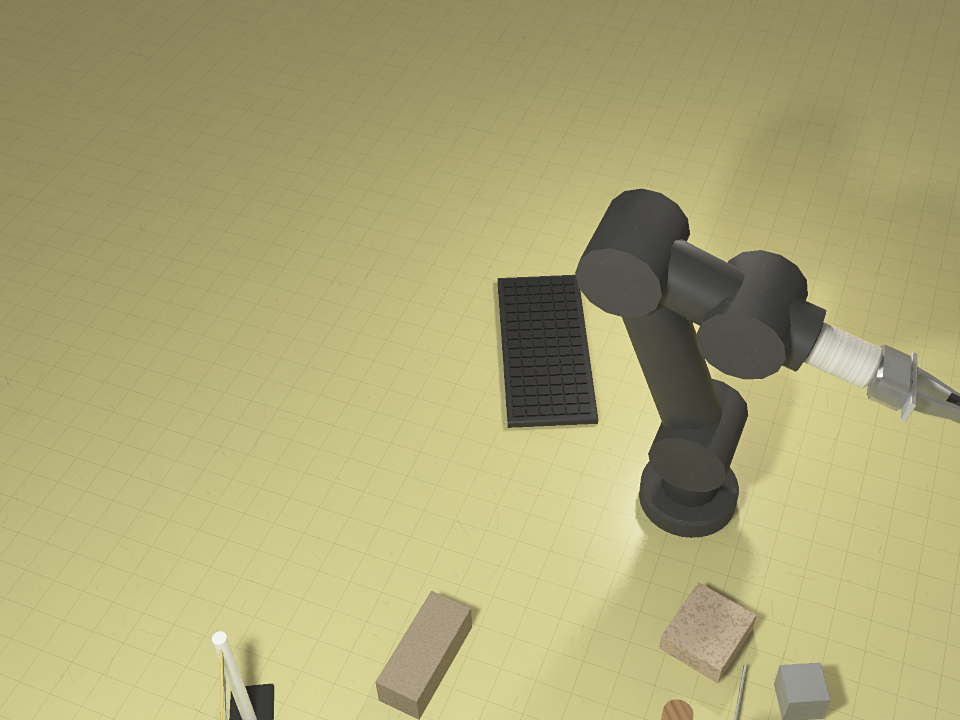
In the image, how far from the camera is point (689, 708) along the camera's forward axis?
1.15 meters

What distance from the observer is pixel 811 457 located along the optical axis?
1646mm

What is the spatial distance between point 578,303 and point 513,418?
0.25 metres

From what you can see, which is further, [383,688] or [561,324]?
[561,324]

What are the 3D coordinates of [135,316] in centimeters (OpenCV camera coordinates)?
(-54.6, -6.9, 186.6)

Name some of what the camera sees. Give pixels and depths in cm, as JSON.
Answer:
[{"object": "box", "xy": [707, 632], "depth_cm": 142.9}]

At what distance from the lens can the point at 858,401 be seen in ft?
5.62

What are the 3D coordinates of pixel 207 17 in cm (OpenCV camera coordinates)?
(-56.8, -71.4, 245.6)

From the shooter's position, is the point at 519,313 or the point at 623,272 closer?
the point at 623,272

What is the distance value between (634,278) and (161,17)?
1575mm

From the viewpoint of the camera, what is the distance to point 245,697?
1333 mm

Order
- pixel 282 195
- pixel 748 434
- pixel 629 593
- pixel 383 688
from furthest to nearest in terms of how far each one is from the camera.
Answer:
1. pixel 282 195
2. pixel 748 434
3. pixel 629 593
4. pixel 383 688

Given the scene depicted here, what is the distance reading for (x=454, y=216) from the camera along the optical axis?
79.15 inches

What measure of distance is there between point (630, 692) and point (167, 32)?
1.69m

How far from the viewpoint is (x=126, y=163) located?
213.1 centimetres

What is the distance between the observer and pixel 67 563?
155.7 centimetres

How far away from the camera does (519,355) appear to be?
176.6 centimetres

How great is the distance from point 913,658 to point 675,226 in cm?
61.2
